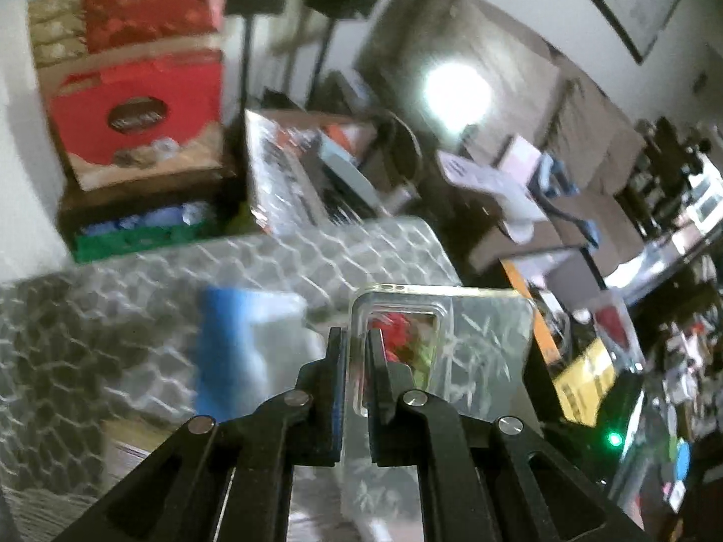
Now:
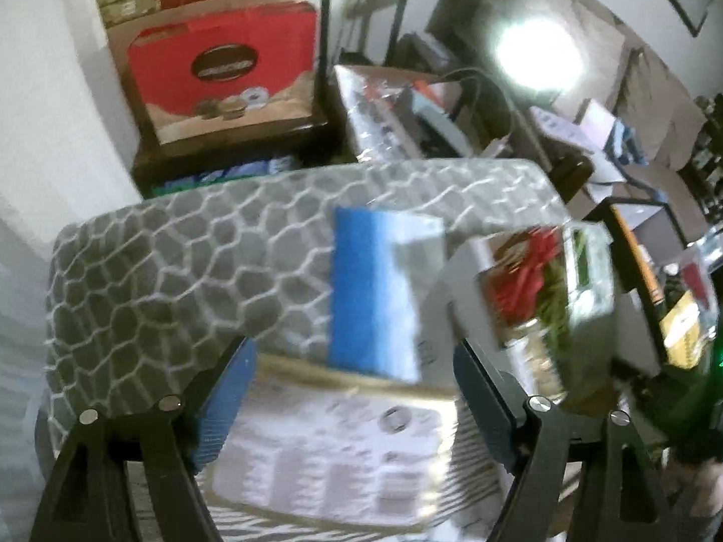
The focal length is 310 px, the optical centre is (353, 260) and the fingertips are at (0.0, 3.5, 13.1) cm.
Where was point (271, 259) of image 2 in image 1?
[148, 335]
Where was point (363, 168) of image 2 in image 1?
[233, 245]
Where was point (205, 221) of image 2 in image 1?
[97, 295]
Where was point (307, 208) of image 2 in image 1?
[178, 286]
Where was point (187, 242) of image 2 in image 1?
[83, 314]
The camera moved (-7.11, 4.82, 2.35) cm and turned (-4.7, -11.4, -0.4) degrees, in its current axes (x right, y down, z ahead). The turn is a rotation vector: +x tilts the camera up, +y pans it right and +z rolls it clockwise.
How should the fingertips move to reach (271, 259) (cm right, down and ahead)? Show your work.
Match in image 1: (148, 335)
Lens distortion: too large to triangulate
Estimated depth: about 24.3 cm
Right of the camera: about -6.6 cm
Down from the camera: about 0.0 cm
From the fingertips = (right, down, depth) - fingertips = (-6.6, 0.0, 24.3) - (0.0, 3.5, 13.1) = (-6.6, -3.5, 11.2) cm
Would the fingertips close on that exact spot? no
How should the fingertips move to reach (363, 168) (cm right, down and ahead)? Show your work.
Match in image 1: (233, 245)
Lens distortion: too large to triangulate
Estimated depth: about 29.9 cm
Right of the camera: about 0.9 cm
Down from the camera: about -9.1 cm
From the fingertips = (right, down, depth) - fingertips = (0.9, -9.1, 29.9) - (0.0, 3.5, 13.1) = (0.9, -12.6, 16.8) cm
Would the fingertips close on that exact spot? no
